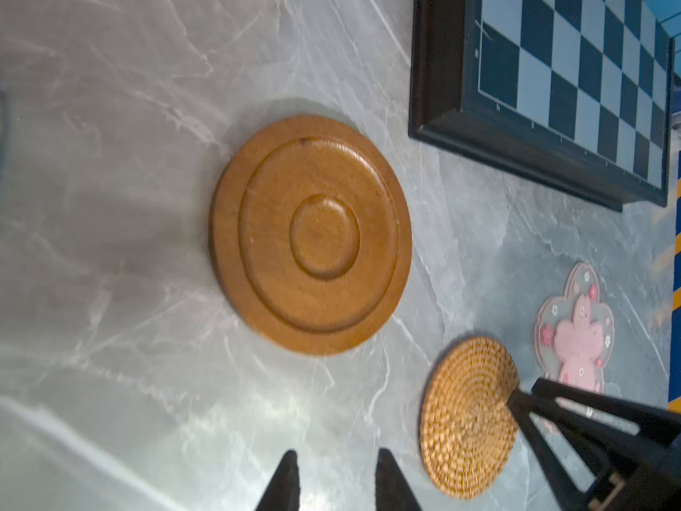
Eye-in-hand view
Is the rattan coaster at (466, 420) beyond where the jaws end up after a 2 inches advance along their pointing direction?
Yes
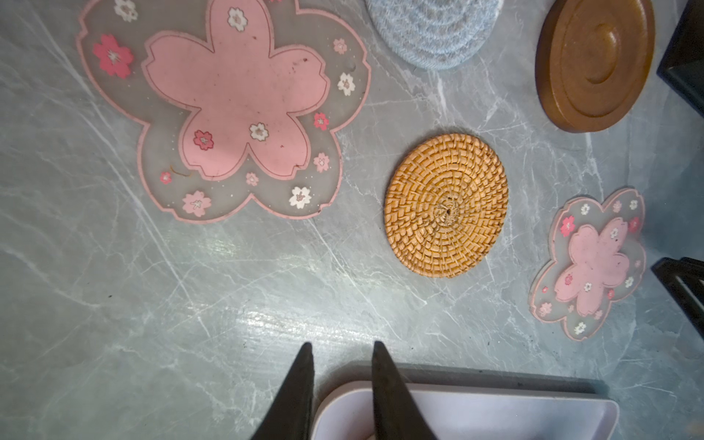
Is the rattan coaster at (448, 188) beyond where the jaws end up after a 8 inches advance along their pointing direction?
No
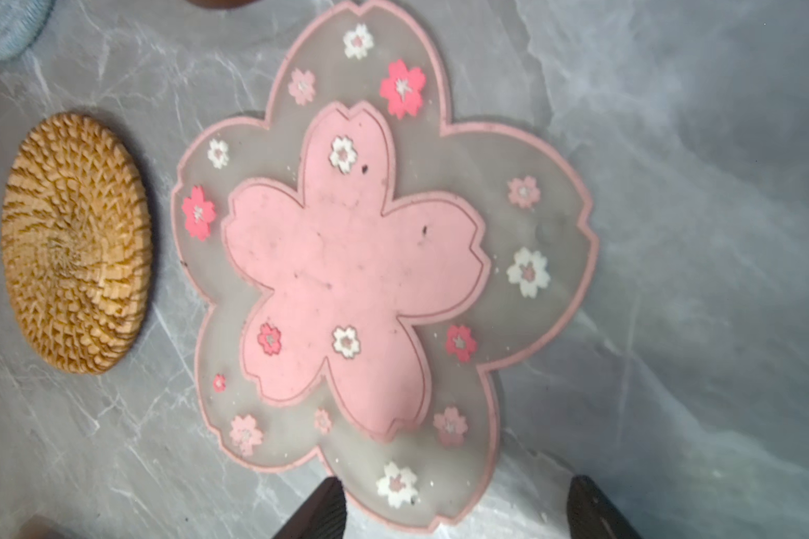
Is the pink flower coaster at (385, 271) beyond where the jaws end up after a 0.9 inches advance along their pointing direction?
Yes
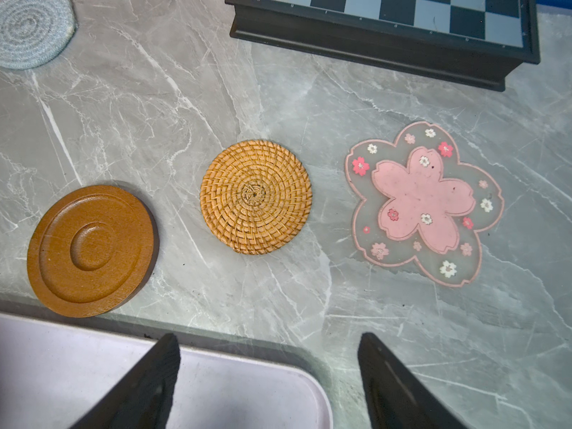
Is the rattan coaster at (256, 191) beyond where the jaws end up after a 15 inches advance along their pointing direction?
No
